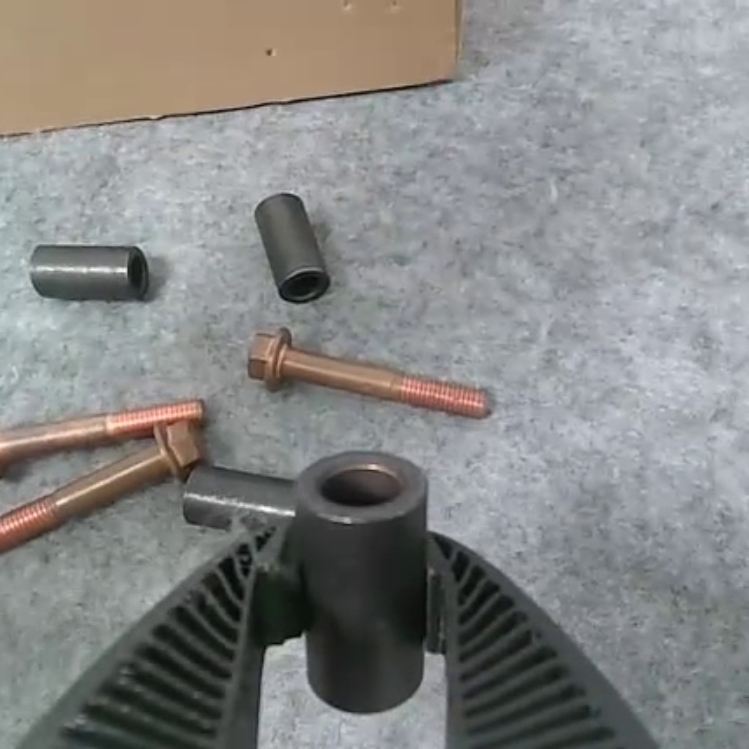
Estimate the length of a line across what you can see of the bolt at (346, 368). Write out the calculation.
Physical size: about 6.7 cm
Opposite edges: (248, 355), (461, 384)
Apparent size = sqrt((461 - 248)^2 + (384 - 355)^2) = 215 px
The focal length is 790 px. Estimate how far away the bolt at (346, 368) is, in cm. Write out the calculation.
Depth = focal length * physical size / apparent size = 790 * 6.7 / 215 = 24.6 cm
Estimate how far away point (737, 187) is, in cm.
27.8
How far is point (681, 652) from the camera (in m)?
0.217
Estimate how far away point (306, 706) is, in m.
0.217
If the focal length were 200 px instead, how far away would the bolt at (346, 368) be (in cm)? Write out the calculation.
Depth = focal length * physical size / apparent size = 200 * 6.7 / 215 = 6.2 cm
